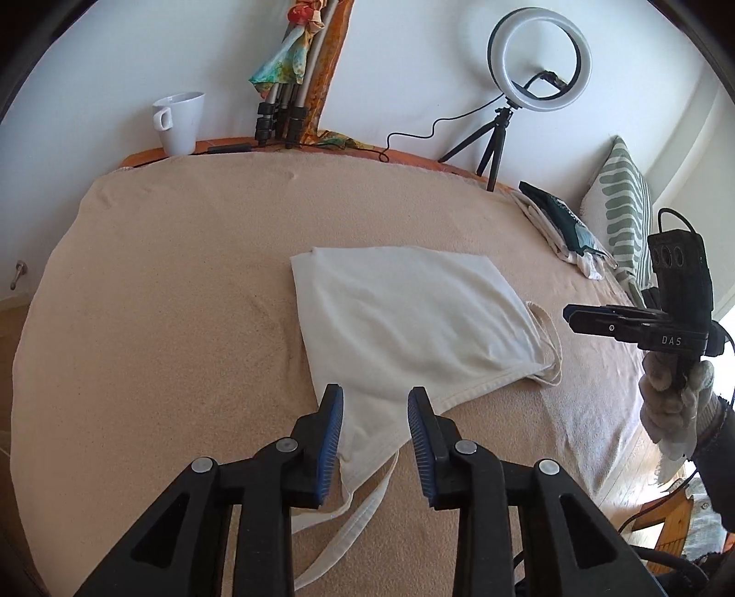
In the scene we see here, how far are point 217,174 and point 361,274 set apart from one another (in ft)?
0.79

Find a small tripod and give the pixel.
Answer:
(538,60)

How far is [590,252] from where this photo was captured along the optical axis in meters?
0.46

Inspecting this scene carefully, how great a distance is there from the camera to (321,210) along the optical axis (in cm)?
28.6

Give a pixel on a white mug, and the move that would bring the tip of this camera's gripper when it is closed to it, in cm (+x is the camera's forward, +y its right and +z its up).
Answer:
[180,122], offset (12.8, -27.1, 31.4)

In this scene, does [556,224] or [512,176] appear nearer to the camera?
[556,224]

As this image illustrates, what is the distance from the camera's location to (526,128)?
0.51 meters

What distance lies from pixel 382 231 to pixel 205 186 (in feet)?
0.71

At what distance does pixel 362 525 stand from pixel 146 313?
0.20 metres

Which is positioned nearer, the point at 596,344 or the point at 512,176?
the point at 596,344

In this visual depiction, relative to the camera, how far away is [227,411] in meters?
0.14

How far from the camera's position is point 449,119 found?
431 mm

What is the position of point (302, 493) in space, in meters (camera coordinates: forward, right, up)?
(0.062, -0.018, -0.046)

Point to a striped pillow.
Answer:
(625, 207)

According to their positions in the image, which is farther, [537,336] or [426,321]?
[537,336]

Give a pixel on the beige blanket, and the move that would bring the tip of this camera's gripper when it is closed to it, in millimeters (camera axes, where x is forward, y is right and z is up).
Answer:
(184, 285), offset (52, -144, 60)

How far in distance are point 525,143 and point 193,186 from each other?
73.9cm

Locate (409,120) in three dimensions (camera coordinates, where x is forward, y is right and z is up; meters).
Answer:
(0.455, 0.078, 0.391)

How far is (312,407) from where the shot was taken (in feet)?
0.54

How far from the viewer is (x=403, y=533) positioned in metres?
0.13

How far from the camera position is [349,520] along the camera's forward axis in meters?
0.12
